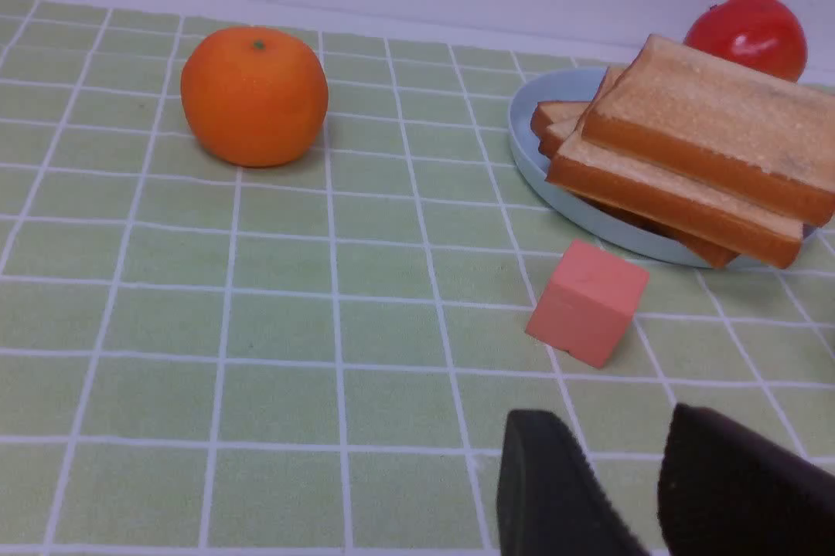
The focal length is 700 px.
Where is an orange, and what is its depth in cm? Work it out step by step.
Position in the image: (256, 95)
Edge pixels: (182, 96), (327, 96)
Size in the image = 327 − 182 = 145 px
Real size ≈ 7.3 cm
Distance = focal length × real size / size in the image = 700 × 7.3 / 145 = 35.2 cm
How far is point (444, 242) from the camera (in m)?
0.35
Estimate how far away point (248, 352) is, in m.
0.28
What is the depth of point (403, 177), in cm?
38.8
